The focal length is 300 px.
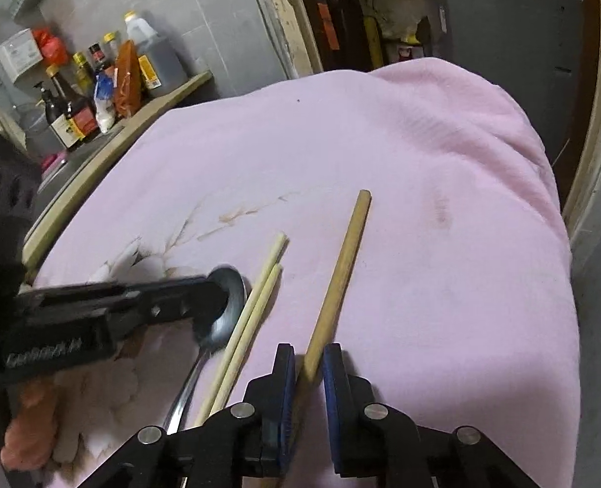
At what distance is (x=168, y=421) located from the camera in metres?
0.120

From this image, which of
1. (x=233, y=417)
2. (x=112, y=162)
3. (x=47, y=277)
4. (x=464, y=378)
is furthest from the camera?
(x=112, y=162)

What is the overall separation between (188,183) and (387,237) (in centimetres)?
18.2

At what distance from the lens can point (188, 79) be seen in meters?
0.636

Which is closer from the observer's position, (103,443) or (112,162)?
(103,443)

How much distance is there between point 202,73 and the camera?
25.59 inches

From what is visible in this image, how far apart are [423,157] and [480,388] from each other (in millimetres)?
144

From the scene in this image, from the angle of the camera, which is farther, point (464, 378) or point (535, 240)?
point (535, 240)

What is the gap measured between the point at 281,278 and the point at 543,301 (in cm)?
13.1

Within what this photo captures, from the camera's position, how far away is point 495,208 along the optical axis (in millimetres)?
138

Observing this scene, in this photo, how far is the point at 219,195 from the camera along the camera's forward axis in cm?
22.3

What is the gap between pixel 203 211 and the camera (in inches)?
8.52

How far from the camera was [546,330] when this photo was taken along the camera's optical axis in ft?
0.304

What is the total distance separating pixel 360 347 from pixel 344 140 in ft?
0.512

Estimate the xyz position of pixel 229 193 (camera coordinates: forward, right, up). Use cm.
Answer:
(22.0, -5.3, 3.8)

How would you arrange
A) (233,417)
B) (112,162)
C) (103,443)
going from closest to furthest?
(233,417) → (103,443) → (112,162)

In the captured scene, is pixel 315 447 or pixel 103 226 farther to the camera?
pixel 103 226

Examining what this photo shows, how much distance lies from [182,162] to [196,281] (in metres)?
0.181

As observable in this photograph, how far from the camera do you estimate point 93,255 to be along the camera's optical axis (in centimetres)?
24.0

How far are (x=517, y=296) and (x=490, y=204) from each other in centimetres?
5.6

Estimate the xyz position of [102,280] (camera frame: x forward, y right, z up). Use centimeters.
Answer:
(20.7, -16.1, -2.5)

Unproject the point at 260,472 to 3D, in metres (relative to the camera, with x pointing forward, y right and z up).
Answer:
(0.059, -0.010, -0.056)

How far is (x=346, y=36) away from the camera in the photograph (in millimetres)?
1096
